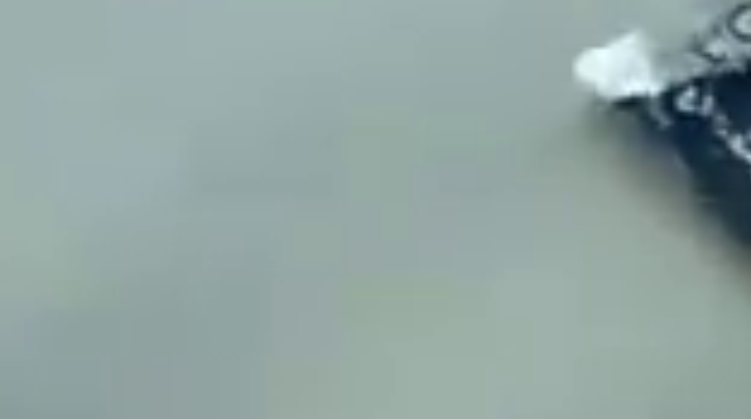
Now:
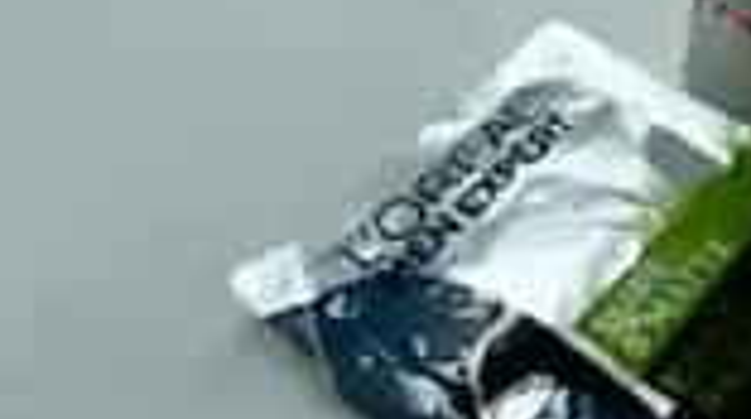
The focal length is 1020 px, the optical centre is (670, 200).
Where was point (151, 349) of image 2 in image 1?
[473, 133]
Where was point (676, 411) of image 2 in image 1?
out of view
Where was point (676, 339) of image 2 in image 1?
out of view
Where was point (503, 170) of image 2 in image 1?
out of view
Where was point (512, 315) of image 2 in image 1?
out of view
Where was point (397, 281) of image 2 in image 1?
out of view
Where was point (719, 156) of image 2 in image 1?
out of view
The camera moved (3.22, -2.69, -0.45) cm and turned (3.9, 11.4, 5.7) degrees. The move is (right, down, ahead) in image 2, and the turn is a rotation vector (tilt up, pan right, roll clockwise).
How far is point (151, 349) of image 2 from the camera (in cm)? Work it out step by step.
Same point in image 1: (473, 133)
Lens distortion: too large to triangulate
Estimated depth ~ 20.4 cm
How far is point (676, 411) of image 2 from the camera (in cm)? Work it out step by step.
Same point in image 1: out of view, so can't triangulate
Estimated depth ~ 20.9 cm
